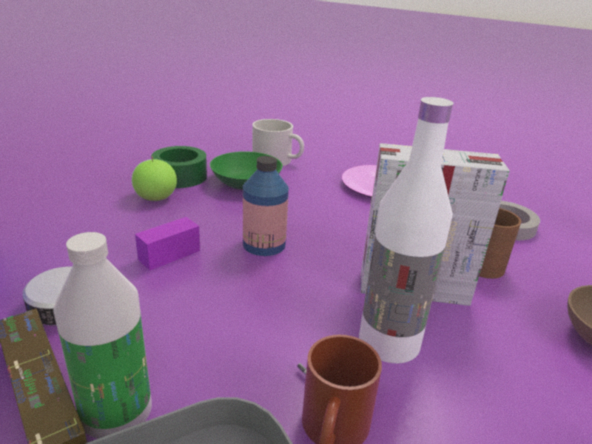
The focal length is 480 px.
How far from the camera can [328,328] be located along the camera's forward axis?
2.030ft

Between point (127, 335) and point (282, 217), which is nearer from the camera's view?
point (127, 335)

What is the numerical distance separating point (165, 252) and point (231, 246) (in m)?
0.109

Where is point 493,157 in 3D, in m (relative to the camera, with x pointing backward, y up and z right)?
(-0.612, 0.081, 0.249)

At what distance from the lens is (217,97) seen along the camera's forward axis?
155.1 centimetres

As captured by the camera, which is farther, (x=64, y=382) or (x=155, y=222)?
(x=155, y=222)

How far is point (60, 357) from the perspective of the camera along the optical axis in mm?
551

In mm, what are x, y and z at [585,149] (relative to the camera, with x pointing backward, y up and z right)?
(-1302, 194, 778)

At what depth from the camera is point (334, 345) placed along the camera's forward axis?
1.603ft

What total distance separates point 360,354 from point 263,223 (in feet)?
0.977

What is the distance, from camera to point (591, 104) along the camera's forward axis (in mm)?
1752

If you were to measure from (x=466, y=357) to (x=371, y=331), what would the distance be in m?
0.125

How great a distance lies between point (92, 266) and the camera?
0.395 m

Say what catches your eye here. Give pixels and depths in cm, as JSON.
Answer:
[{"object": "bowl", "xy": [237, 167], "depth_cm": 102.4}, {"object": "bottle", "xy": [265, 209], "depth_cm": 71.8}]

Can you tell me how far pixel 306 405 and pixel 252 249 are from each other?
32.8cm

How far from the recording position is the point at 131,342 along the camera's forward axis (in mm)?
429

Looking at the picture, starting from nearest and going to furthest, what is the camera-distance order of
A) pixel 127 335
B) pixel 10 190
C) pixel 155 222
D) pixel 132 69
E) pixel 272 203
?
pixel 127 335 → pixel 272 203 → pixel 155 222 → pixel 10 190 → pixel 132 69

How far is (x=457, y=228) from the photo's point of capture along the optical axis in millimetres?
622
